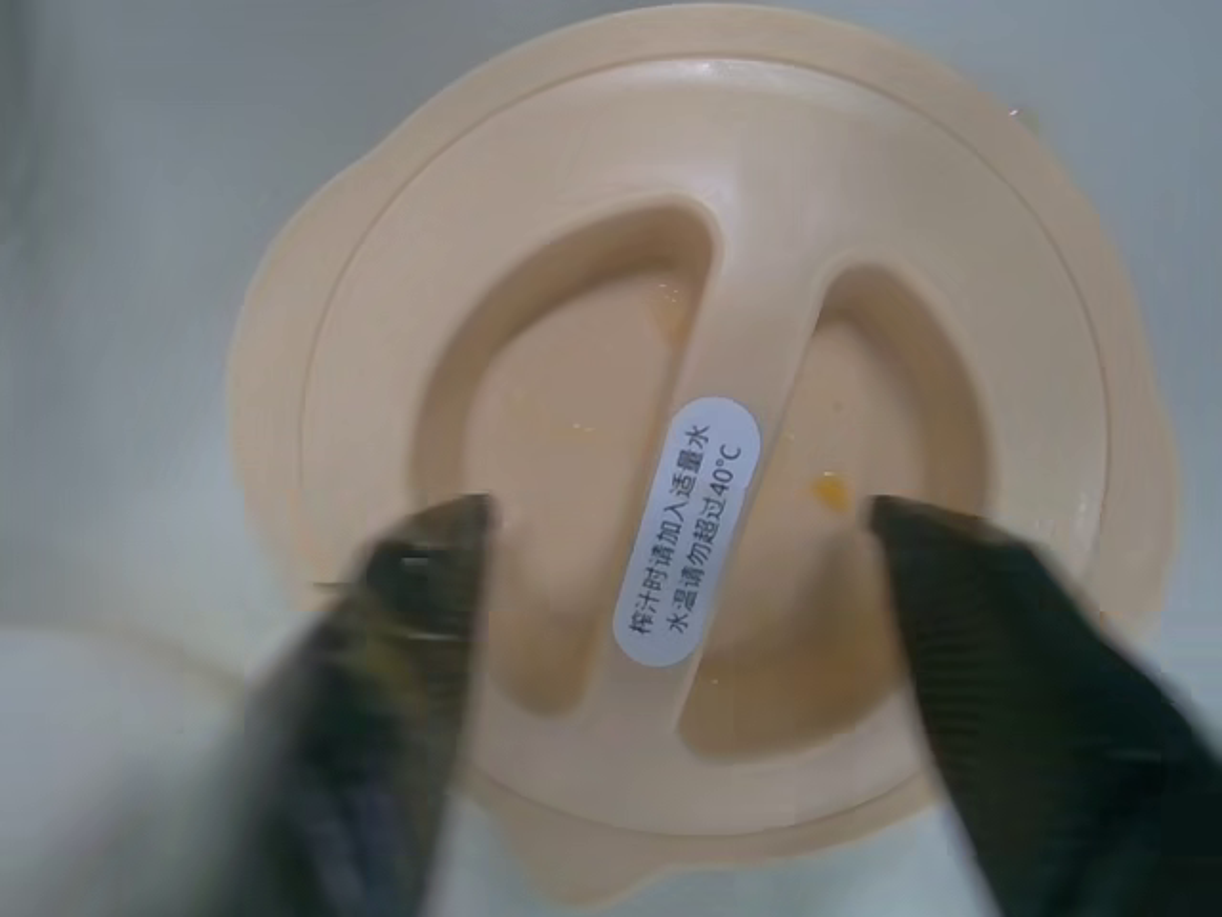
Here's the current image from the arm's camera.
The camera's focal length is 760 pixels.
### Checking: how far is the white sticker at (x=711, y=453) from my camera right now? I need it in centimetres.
around 10.0 centimetres

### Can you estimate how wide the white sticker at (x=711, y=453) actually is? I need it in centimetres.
around 1.2 centimetres

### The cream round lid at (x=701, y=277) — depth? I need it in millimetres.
around 106 millimetres

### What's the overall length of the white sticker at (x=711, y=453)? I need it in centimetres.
around 3.8 centimetres

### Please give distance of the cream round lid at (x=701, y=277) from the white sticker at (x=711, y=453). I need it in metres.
around 0.026 metres

